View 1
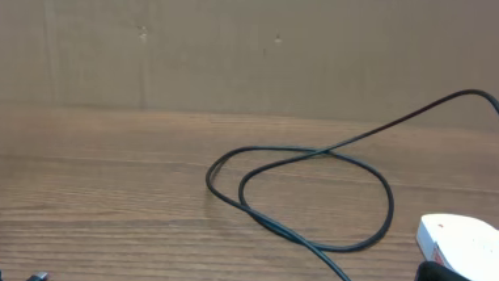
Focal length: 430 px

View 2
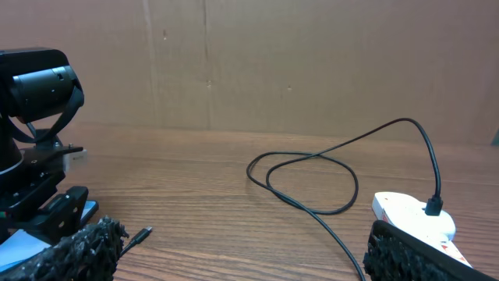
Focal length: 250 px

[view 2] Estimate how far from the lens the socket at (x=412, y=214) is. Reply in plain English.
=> The depth is 30.1 centimetres.
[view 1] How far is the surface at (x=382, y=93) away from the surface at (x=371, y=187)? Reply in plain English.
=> Approximately 18.9 centimetres.
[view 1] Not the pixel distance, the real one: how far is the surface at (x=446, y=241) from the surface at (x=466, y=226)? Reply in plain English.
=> approx 4.4 centimetres
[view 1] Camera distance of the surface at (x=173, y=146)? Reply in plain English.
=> I'd say 53.8 centimetres.
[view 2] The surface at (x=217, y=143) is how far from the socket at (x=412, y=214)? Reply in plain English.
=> Roughly 39.4 centimetres.
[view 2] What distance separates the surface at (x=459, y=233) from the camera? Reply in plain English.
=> Somewhere near 33.4 centimetres.
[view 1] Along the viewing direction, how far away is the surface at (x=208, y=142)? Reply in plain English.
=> Depth: 55.3 centimetres.
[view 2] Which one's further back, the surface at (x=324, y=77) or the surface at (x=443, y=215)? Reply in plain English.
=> I think the surface at (x=324, y=77).
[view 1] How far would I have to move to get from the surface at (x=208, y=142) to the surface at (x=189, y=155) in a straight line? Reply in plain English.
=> Close to 4.3 centimetres.
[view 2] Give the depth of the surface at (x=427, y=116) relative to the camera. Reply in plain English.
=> 57.0 centimetres.
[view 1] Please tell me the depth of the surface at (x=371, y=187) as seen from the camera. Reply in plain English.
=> Depth: 47.8 centimetres.
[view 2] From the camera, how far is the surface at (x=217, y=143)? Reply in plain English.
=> Depth: 58.0 centimetres.
